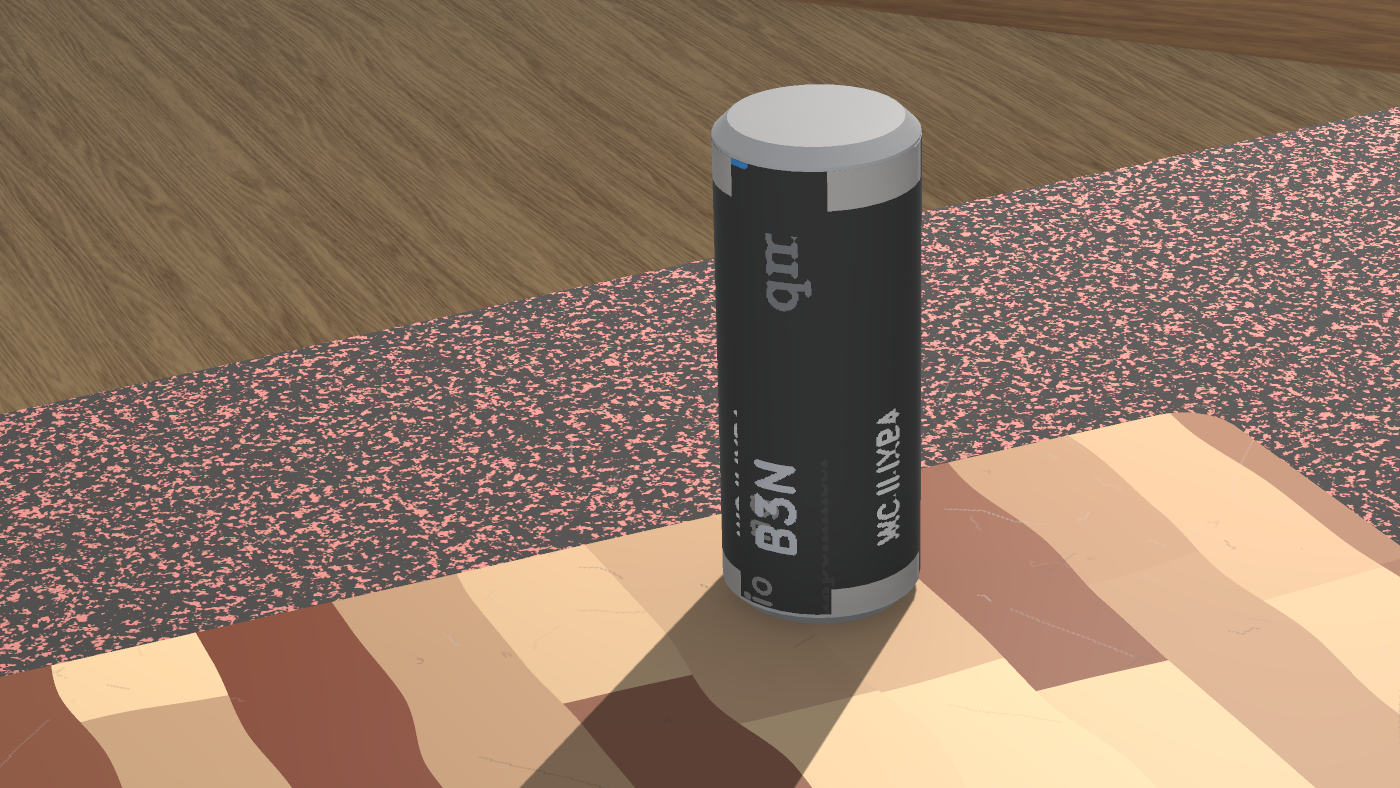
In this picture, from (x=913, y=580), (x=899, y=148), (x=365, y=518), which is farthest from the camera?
(x=365, y=518)

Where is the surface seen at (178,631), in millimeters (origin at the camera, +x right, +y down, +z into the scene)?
(-139, 63, 852)

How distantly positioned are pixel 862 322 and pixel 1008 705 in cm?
10.3

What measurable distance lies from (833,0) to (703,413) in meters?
3.33

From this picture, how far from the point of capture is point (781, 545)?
82.9cm

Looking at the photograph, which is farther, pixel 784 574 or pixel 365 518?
pixel 365 518

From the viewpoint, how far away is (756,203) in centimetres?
79.1

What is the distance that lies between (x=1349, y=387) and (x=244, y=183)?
9.373 ft

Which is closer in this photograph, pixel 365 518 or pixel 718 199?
pixel 718 199

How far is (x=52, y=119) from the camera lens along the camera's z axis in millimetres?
3932

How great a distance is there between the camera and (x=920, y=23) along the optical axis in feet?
13.69

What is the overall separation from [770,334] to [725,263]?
2.2 cm

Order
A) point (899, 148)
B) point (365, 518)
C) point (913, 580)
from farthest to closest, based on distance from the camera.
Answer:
point (365, 518) → point (913, 580) → point (899, 148)

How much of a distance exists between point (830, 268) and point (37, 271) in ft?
9.22

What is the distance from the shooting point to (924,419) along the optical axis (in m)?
0.96

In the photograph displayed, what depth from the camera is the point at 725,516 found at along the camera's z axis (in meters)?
0.84

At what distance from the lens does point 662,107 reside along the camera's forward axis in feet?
12.84

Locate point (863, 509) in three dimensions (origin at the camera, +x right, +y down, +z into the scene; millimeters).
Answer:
(42, 30, 824)

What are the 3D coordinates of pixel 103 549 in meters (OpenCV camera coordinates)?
(-0.167, 0.044, 0.895)

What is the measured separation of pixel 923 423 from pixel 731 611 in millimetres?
130

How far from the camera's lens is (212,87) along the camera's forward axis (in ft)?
13.20

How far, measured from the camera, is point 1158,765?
0.77 m
